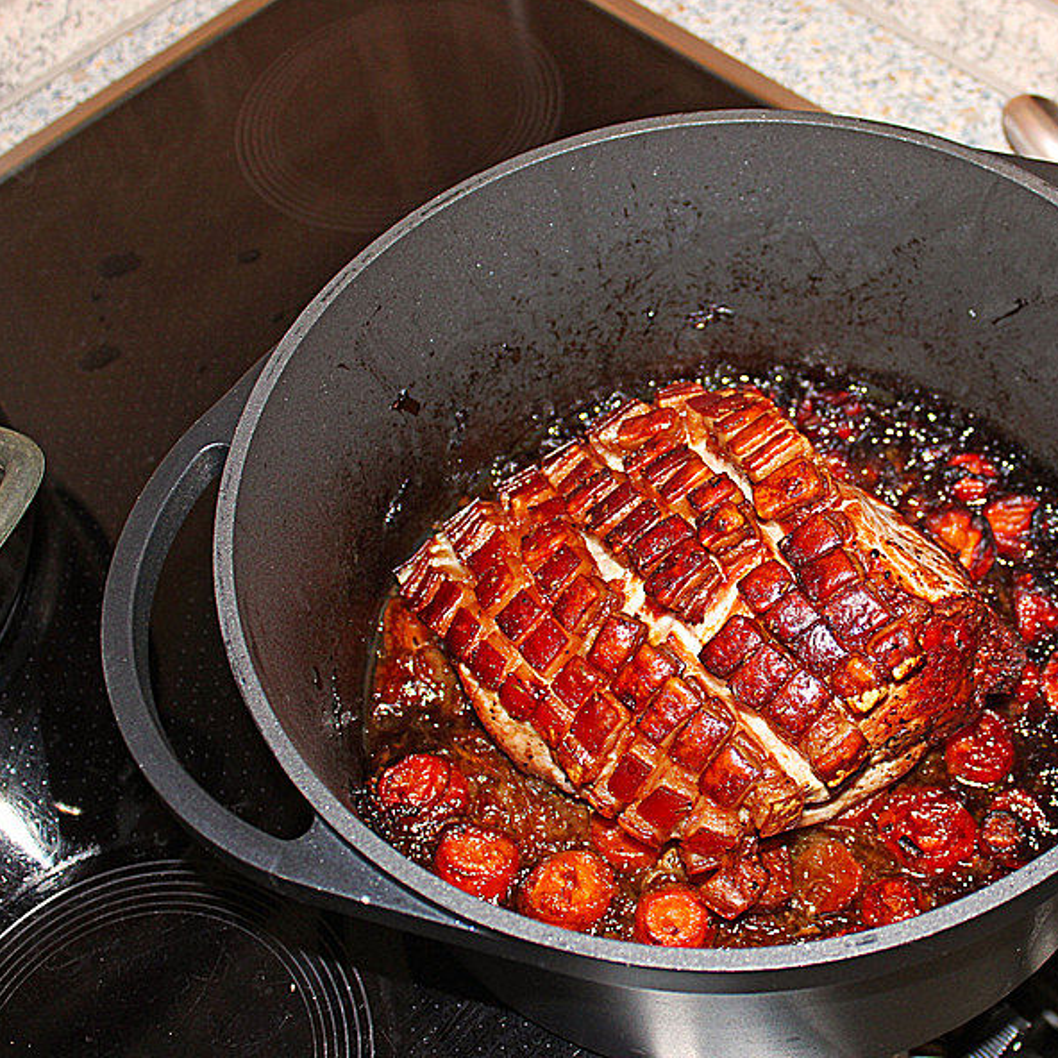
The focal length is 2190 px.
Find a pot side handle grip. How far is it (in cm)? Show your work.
Location: (145, 730)
Edge pixels: (134, 510), (317, 901)
Size in the image = sqrt((317 - 134)^2 + (901 - 510)^2) = 432 px
Real size: about 11.3 cm
Distance from the camera = focal length * real size / size in the image = 2190 * 11.3 / 432 = 57.3 cm
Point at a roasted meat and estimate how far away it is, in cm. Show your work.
Location: (705, 624)
Edge pixels: (404, 565), (1010, 683)
Size in the image = sqrt((1010 - 404)^2 + (683 - 565)^2) = 617 px
Real size: about 18.5 cm
Distance from the camera = focal length * real size / size in the image = 2190 * 18.5 / 617 = 65.7 cm
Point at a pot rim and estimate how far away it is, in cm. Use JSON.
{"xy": [792, 953], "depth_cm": 54.0}
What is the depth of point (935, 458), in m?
0.76
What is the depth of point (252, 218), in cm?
84.9
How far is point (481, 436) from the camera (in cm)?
76.3
